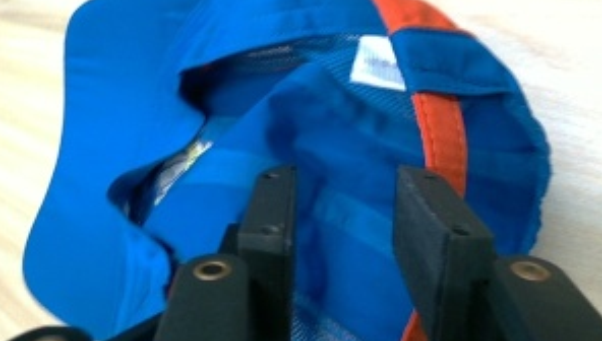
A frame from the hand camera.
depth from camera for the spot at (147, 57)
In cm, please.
About 23.0 cm.
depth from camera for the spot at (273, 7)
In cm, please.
About 16.5 cm.
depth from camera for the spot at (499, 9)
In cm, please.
About 17.5 cm.
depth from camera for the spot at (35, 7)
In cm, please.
About 33.6 cm.
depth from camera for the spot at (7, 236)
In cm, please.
About 28.2 cm.
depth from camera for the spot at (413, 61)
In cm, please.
About 9.8 cm.
